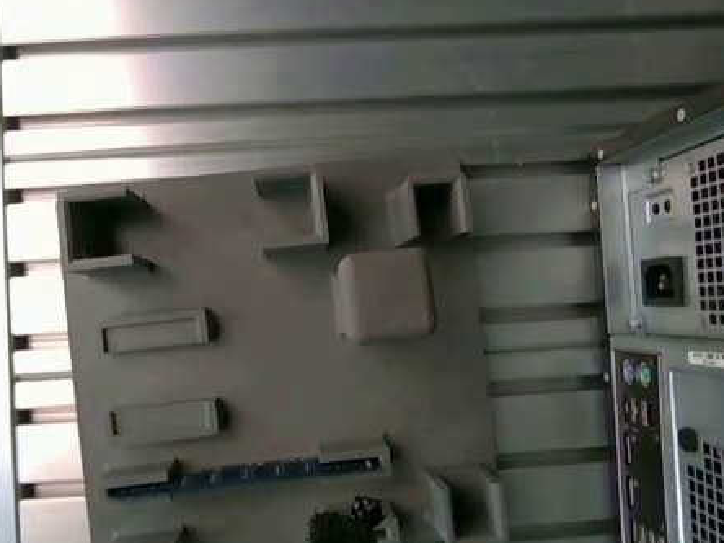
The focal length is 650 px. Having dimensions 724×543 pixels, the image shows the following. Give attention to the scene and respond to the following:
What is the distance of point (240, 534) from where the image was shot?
0.33 m

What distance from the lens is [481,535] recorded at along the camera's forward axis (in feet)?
1.02

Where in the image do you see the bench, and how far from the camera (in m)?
(273, 52), 0.354 m

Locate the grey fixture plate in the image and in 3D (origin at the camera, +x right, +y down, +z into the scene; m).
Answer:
(273, 362), at (-0.047, 0.048, 0.337)

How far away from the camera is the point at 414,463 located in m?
0.34

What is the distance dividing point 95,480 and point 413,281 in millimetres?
221

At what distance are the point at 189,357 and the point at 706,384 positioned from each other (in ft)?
0.78

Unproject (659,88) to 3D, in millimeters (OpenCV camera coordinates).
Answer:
(166, -102, 379)

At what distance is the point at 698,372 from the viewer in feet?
0.93

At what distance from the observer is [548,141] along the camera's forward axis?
36.9cm

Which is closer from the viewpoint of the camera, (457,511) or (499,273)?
(457,511)

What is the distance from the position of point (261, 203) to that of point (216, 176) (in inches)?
1.11

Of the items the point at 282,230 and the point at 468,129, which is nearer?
the point at 282,230

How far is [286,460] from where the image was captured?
0.33 m

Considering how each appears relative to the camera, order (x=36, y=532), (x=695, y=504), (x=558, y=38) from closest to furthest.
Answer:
(x=695, y=504), (x=36, y=532), (x=558, y=38)

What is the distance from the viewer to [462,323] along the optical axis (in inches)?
13.84

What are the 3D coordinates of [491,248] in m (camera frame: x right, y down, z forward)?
(0.070, -0.012, 0.364)

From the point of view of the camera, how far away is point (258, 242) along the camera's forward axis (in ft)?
1.11

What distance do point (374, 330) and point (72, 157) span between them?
0.22 meters
